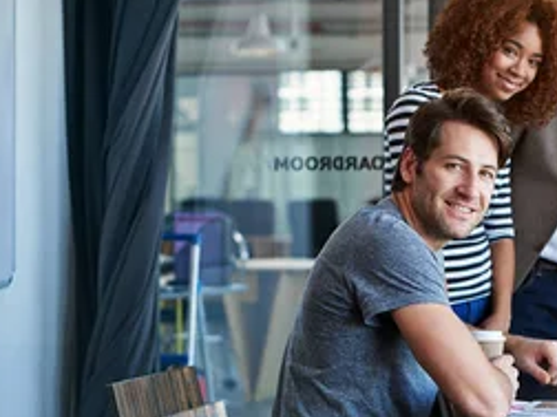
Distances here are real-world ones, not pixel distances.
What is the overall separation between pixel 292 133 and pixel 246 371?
0.86 m

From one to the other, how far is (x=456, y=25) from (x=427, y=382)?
1104mm

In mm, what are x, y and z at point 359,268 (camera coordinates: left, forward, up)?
(-136, 2823, -101)

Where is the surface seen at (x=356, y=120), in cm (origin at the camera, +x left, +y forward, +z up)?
(-27, 576, 30)

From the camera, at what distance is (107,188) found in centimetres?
540

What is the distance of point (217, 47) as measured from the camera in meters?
5.86

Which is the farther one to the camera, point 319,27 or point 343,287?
point 319,27

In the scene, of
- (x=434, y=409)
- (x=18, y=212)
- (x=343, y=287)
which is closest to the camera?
(x=343, y=287)

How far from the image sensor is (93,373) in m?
5.38

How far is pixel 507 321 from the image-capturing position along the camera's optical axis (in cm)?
389

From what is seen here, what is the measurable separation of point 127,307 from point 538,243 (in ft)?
5.59

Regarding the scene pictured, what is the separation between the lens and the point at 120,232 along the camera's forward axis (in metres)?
5.39

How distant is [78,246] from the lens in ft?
18.0

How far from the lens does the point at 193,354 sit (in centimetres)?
586

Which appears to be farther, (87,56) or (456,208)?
(87,56)

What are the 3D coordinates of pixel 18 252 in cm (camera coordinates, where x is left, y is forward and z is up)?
(78, 507, -13)

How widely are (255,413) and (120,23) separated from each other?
148 cm

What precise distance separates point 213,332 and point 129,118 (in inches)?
36.8

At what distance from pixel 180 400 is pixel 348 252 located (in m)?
0.42

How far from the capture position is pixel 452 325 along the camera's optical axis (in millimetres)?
2755

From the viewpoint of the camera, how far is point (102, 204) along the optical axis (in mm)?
5428

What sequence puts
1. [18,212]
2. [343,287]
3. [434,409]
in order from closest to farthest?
[343,287], [434,409], [18,212]

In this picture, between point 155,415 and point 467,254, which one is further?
point 467,254
